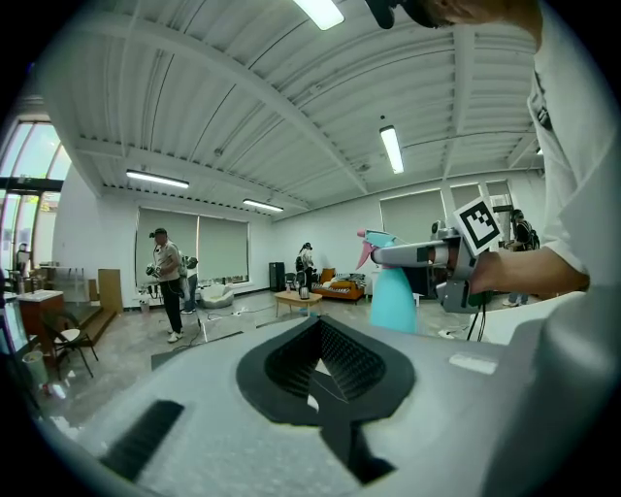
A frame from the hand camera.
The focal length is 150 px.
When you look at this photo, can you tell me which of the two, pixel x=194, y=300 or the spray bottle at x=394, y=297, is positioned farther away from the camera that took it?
pixel x=194, y=300
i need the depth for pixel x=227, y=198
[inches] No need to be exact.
It's 150 inches away.
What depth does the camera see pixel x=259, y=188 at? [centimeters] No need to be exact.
Somewhere near 325 centimeters.
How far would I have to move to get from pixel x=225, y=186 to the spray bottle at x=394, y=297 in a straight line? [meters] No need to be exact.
About 4.06 meters.
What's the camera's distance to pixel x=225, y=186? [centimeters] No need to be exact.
Somewhere near 316 centimeters.
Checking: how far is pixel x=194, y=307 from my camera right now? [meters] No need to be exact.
I'd estimate 2.71 meters.
